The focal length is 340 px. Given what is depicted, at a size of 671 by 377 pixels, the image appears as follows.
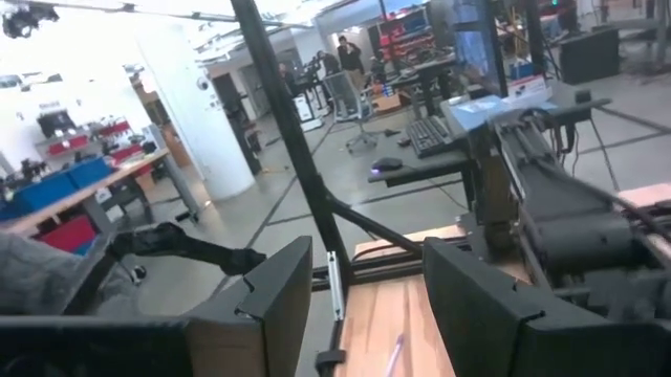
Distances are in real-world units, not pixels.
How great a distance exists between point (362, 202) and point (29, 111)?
3895 millimetres

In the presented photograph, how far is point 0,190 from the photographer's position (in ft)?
9.777

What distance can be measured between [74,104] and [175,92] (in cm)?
129.7

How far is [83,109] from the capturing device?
4.147m

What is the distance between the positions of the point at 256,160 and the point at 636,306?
208.73 inches

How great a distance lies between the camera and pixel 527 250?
0.870 feet

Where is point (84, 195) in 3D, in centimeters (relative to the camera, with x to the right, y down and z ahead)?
(-225.2, 3.9, 301.1)

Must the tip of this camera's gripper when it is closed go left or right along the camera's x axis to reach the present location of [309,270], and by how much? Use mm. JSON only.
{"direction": "left", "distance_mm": 18}

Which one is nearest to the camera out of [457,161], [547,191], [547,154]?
[547,191]

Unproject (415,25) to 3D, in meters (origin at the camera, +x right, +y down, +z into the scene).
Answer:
(1.061, -2.219, 4.541)

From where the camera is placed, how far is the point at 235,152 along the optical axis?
4571 millimetres

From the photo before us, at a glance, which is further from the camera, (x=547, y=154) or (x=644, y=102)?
(x=644, y=102)

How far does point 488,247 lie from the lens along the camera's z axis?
76.4cm

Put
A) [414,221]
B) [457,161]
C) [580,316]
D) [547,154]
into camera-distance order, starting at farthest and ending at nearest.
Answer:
1. [414,221]
2. [457,161]
3. [547,154]
4. [580,316]

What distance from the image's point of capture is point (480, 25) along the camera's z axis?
999mm

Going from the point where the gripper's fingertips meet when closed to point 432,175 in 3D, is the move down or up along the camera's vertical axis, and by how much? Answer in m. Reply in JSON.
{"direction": "up", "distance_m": 0.073}

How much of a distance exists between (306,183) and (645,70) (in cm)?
510.3

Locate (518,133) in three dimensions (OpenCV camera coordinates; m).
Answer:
(0.197, -0.062, 0.368)

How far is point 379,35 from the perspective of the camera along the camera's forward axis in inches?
184.87

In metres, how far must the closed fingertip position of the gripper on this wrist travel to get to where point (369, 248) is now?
0.841

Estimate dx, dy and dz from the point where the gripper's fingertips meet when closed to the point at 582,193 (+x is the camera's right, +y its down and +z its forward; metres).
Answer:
(0.192, -0.017, 0.168)

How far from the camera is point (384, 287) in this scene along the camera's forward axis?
79.0cm

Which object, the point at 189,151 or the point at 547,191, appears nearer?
the point at 547,191

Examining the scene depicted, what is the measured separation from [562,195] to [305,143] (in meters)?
0.504

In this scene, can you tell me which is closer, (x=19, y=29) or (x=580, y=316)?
(x=580, y=316)

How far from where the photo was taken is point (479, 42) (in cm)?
106.3

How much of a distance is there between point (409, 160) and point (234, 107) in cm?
429.2
